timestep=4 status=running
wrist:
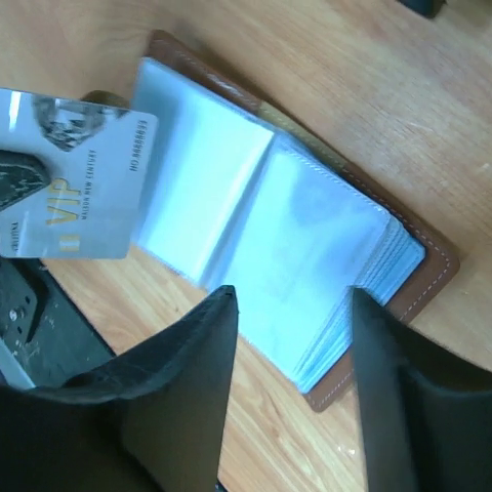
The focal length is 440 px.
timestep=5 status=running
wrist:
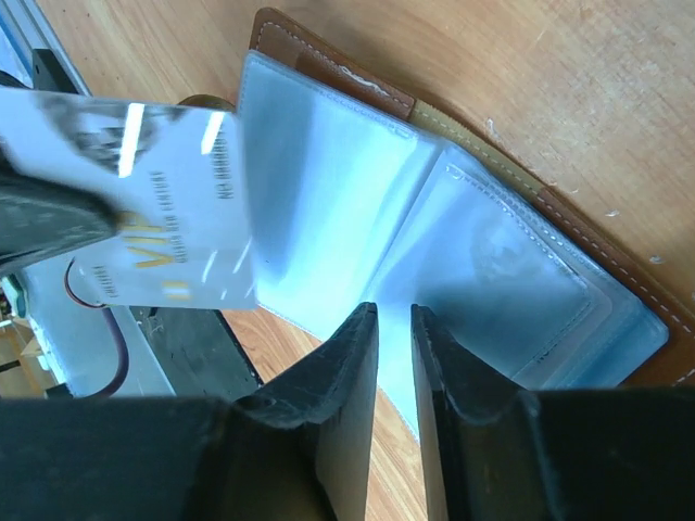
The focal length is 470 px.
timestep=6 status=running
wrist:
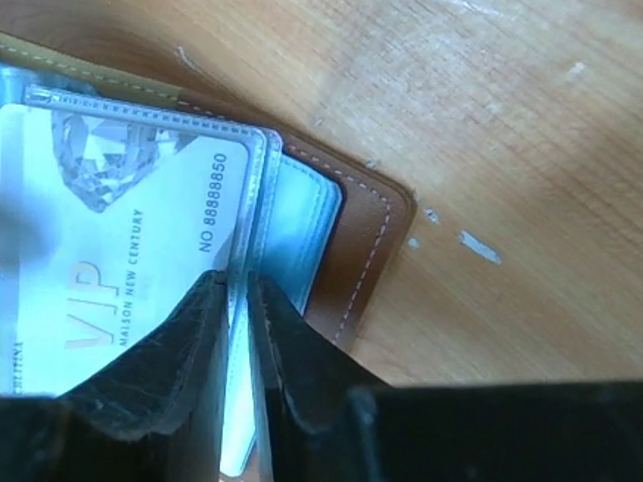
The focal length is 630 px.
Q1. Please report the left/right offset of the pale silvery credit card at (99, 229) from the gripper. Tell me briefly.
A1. 2.8 centimetres left, more or less.

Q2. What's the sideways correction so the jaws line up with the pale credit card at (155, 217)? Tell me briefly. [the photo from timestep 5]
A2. Close to 6.2 centimetres left.

